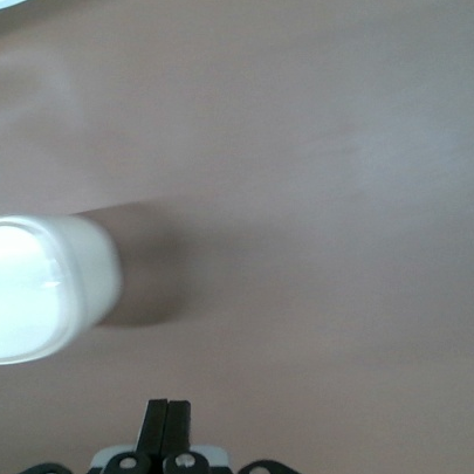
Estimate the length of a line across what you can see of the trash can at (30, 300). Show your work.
True size ≈ 12.2 cm
Endpoints: (10, 216), (44, 355)
Size in pixels = √((44 - 10)² + (355 - 216)²) = 143 px
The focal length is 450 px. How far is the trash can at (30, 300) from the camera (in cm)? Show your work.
Distance from the camera = focal length · true size / size in pixels = 450 · 12.2 / 143 = 38.4 cm
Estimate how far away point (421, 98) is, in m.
0.437
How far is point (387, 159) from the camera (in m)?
0.450
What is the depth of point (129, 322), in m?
0.519
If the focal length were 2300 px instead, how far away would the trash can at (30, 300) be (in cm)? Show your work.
Distance from the camera = focal length · true size / size in pixels = 2300 · 12.2 / 143 = 196.2 cm
